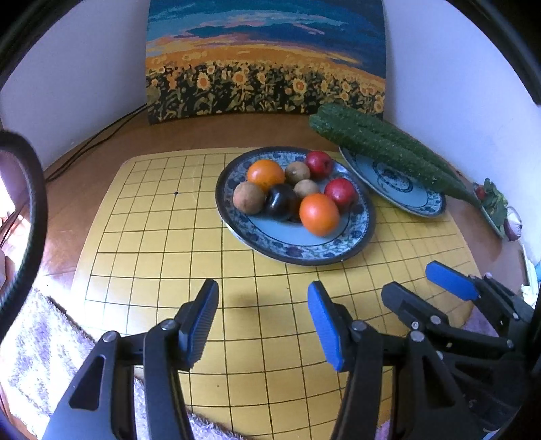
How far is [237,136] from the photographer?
0.27m

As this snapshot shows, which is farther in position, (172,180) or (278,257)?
(172,180)

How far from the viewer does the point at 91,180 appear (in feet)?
0.67

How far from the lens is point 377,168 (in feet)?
0.79

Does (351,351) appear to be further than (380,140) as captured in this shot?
No

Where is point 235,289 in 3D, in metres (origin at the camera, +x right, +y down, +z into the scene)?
(-0.018, 0.041, 0.139)

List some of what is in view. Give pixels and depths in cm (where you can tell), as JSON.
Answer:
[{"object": "purple fuzzy rug", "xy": [34, 338]}, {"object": "sunflower painting", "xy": [264, 68], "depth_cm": 28.0}, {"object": "yellow grid mat", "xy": [152, 244], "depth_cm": 15.3}, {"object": "blue-patterned plate", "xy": [365, 234], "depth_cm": 15.9}, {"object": "dark plum", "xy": [281, 202], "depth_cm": 15.6}]

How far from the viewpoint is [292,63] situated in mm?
280

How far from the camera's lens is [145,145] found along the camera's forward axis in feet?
0.82

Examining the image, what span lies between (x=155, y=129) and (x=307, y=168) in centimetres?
26.3

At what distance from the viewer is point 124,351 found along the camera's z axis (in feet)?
0.20

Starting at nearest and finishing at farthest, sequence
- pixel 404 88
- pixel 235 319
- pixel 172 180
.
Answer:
1. pixel 235 319
2. pixel 172 180
3. pixel 404 88

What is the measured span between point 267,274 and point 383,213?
0.483 feet

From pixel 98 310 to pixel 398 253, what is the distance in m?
0.27

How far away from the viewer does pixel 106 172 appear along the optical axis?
0.21 metres

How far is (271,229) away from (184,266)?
0.243 ft

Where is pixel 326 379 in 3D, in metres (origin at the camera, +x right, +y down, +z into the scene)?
(0.042, 0.096, 0.103)

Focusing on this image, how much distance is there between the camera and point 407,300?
0.322 feet
